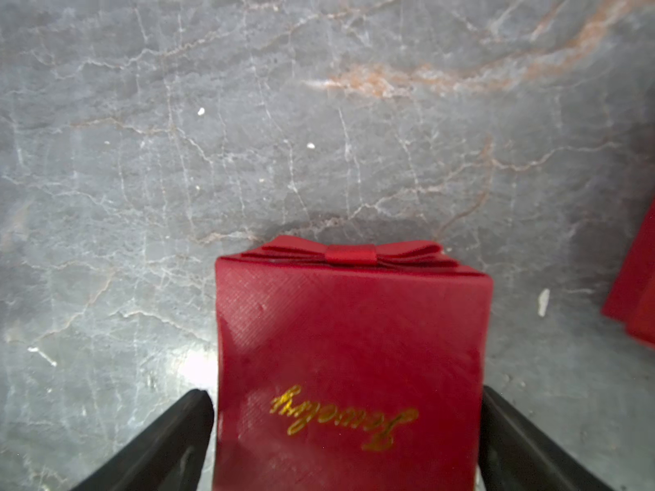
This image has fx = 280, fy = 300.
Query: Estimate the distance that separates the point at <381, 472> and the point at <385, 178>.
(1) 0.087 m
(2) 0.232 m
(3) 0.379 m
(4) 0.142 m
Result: (1) 0.087 m
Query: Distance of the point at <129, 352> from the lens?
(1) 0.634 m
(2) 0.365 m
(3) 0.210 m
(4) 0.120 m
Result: (4) 0.120 m
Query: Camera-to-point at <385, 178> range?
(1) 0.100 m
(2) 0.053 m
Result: (1) 0.100 m
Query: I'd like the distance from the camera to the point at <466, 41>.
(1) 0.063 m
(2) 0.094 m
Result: (2) 0.094 m
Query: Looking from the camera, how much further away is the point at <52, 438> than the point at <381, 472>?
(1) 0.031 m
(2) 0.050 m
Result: (2) 0.050 m
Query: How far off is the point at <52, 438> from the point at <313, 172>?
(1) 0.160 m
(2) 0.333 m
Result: (1) 0.160 m
